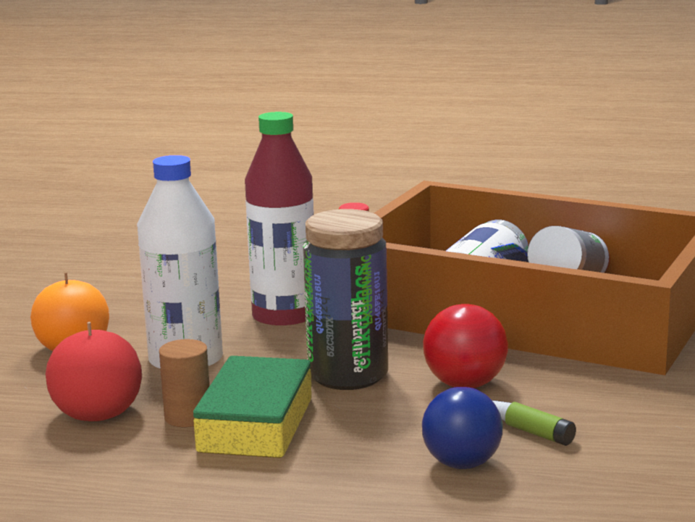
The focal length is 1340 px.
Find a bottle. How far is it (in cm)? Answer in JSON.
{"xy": [569, 249], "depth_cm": 113.5}
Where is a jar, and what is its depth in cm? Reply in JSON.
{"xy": [346, 299], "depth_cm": 103.1}
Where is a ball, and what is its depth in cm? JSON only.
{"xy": [462, 428], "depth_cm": 90.7}
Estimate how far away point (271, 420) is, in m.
0.95
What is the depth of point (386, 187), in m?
1.59
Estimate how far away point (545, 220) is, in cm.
128.5
